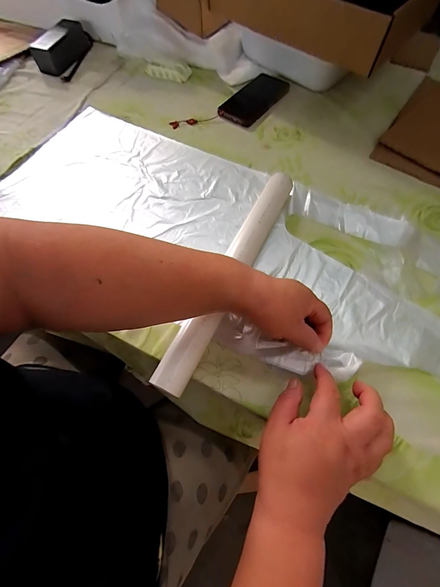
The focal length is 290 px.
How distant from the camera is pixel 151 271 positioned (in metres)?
0.262

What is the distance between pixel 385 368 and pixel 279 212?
26.4 cm

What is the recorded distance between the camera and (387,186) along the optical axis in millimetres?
496

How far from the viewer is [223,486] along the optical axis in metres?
0.406

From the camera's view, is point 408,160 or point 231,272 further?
point 408,160

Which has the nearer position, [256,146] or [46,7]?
[256,146]

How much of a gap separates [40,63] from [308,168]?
2.186 ft

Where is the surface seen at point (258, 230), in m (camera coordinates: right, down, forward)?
(0.054, -0.089, 0.417)

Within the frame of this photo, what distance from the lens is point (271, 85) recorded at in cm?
62.2

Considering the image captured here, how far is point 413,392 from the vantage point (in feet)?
1.115

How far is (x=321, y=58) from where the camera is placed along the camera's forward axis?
0.549 metres

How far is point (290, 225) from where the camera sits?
0.457m

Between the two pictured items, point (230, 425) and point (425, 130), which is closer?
point (230, 425)

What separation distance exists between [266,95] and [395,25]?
247 millimetres

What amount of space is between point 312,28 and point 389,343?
532 millimetres

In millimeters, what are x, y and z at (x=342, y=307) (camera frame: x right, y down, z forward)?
(165, 19, 396)

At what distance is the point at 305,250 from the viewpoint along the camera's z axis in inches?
17.36

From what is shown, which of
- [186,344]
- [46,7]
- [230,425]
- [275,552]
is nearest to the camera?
[275,552]

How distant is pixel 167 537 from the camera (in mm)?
350

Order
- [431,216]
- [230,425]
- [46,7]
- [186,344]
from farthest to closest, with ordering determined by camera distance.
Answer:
[46,7], [431,216], [230,425], [186,344]

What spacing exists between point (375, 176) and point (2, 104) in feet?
2.478

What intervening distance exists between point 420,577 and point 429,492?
528 millimetres

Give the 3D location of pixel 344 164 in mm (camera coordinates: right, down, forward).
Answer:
(219, -227, 519)
